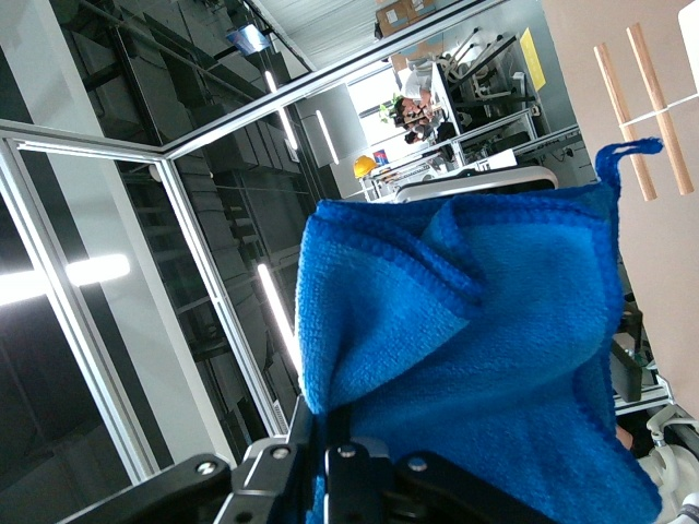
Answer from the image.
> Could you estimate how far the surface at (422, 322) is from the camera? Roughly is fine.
The surface at (422, 322) has a depth from the camera of 14 cm.
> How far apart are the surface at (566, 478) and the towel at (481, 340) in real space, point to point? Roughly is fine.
Straight-line distance, the surface at (566, 478) to the towel at (481, 340): 6 cm.
